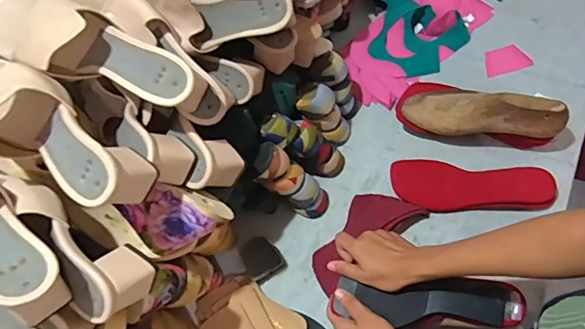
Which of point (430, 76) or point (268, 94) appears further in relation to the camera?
point (430, 76)

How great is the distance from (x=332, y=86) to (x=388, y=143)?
0.443ft

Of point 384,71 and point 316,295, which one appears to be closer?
point 316,295

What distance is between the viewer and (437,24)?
78.3 centimetres

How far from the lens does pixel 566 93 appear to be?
0.685 m

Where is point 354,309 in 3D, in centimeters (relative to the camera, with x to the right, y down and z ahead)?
(7.8, 17.9, 54.0)

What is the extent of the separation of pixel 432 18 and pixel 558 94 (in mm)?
256

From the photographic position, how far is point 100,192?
0.457 meters

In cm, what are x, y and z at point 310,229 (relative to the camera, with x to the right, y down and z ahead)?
(3.4, 10.5, 72.4)

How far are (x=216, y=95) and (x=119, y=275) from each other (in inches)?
9.23

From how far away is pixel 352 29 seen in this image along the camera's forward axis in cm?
86.4

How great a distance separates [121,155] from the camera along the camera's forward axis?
0.479m

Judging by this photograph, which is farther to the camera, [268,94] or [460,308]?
[268,94]

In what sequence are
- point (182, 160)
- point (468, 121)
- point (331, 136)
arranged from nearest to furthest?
point (182, 160)
point (468, 121)
point (331, 136)

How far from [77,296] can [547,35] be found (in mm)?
813

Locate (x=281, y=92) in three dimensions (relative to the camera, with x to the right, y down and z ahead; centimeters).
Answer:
(-1.2, -10.9, 68.9)

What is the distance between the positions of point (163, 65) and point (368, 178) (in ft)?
1.170

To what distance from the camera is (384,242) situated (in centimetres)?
54.3

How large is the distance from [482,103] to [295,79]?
290 mm

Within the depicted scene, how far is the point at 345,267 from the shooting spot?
0.564 metres

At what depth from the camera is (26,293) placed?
0.425 meters

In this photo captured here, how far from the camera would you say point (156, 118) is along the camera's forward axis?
596mm

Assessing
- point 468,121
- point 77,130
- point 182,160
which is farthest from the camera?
point 468,121
